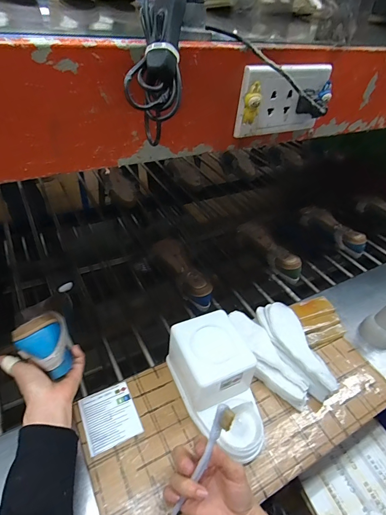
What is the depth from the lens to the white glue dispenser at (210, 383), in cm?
46.1
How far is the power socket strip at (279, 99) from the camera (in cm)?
33.7
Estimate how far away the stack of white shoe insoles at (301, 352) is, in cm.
55.6
